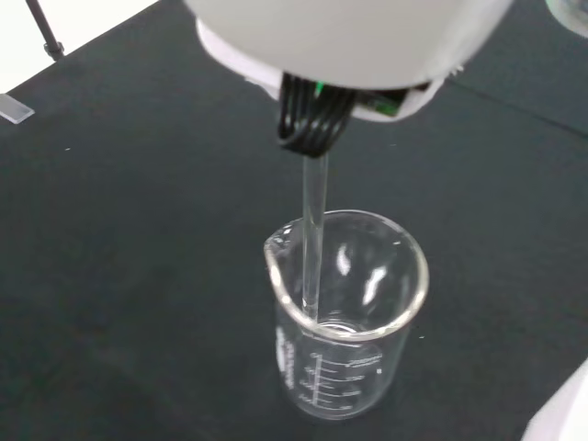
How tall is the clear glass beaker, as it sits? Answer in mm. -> 98 millimetres.
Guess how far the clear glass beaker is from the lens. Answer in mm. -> 279 millimetres.
